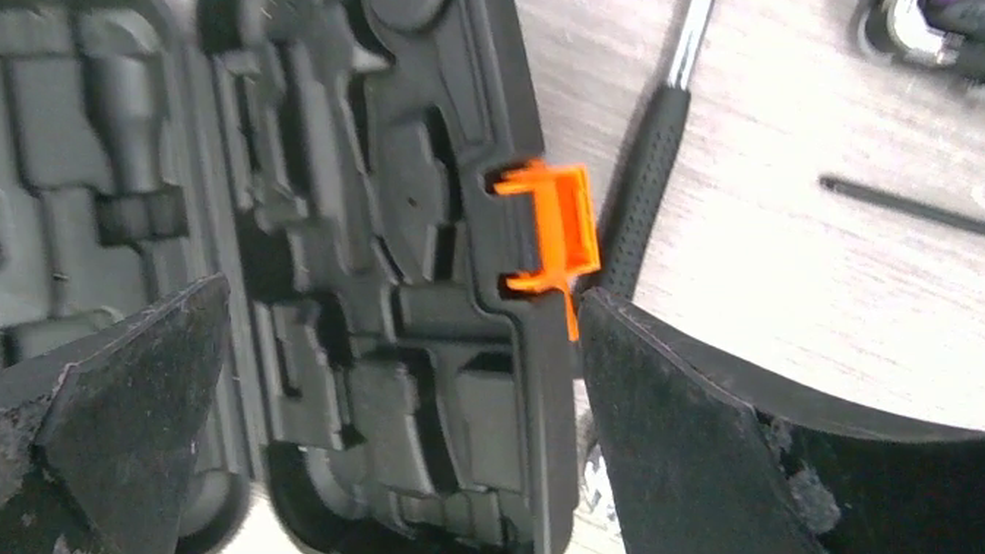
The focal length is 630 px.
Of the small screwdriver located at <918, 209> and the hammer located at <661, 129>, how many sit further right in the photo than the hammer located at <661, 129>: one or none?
One
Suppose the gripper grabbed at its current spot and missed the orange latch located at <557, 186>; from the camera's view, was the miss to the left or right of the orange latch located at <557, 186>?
Left
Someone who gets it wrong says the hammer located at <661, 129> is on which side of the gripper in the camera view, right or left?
Left
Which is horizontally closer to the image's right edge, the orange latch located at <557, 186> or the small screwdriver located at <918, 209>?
The small screwdriver
